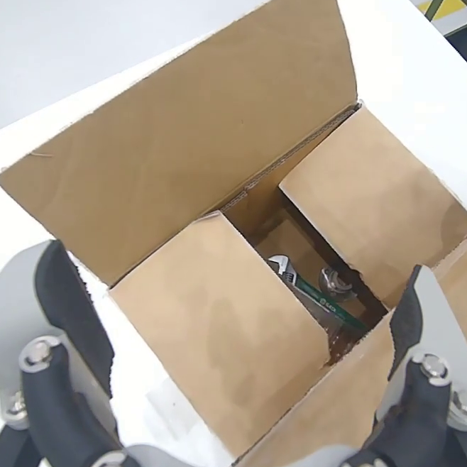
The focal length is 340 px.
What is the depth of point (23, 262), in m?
0.094
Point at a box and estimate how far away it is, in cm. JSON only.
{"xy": [247, 151], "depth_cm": 30.0}
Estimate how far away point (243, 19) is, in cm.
23.1
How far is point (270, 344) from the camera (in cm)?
28.3
